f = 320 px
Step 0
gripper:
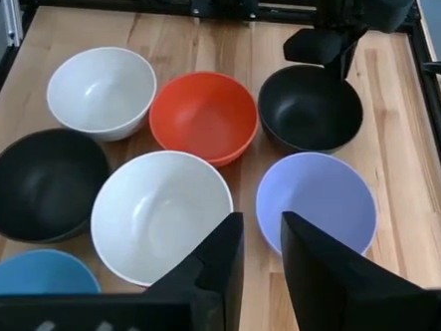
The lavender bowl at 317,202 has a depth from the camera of 44.1 centimeters.
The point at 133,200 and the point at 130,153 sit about 12.3 centimeters from each other.
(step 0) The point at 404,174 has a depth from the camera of 49.5 centimeters.
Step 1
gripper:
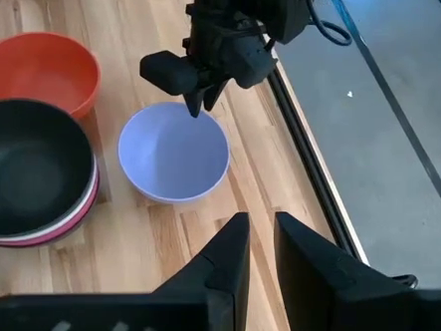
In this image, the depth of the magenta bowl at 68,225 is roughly 37.0 centimeters.
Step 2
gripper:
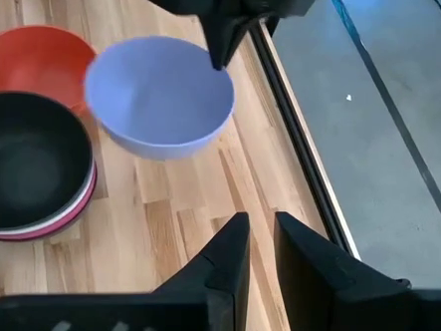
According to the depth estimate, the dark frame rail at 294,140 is 58.8 centimeters from the camera.
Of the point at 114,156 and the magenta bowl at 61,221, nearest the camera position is the magenta bowl at 61,221.
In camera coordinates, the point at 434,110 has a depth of 215.5 centimeters.
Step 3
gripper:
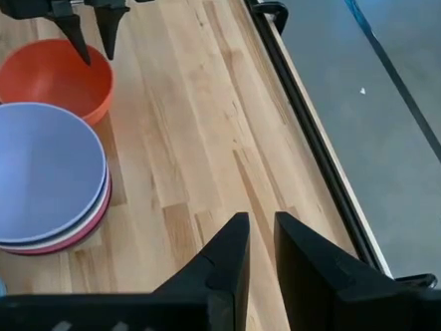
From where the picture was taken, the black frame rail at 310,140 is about 57.8 centimeters away.
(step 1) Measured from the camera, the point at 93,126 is 51.5 centimeters away.
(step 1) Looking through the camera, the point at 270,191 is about 53.2 centimeters away.
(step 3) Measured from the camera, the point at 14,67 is 47.3 centimeters away.
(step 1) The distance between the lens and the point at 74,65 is 50.8 centimeters.
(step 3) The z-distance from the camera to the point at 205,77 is 60.6 centimeters.
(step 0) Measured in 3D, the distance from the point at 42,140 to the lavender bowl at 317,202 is 38.6 centimeters.
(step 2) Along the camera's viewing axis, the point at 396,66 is 225.5 centimeters out.
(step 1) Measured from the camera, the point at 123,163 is 43.3 centimeters away.
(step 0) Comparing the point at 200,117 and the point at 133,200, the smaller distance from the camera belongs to the point at 133,200.
